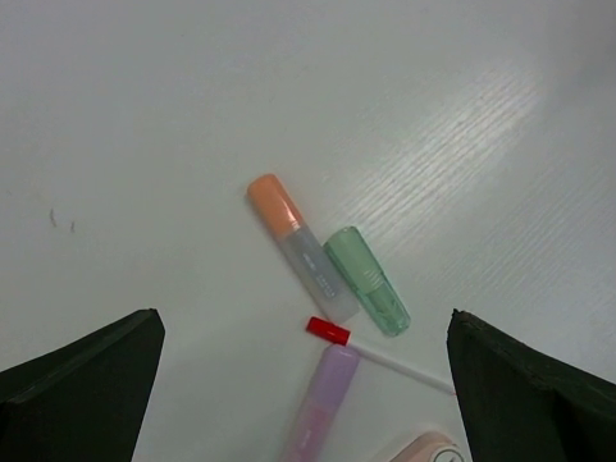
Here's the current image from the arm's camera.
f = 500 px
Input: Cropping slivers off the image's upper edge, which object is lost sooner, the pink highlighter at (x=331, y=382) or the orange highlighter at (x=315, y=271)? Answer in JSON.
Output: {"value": "the orange highlighter"}
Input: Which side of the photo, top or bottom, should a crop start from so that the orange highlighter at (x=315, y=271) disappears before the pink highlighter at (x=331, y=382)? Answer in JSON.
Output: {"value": "top"}
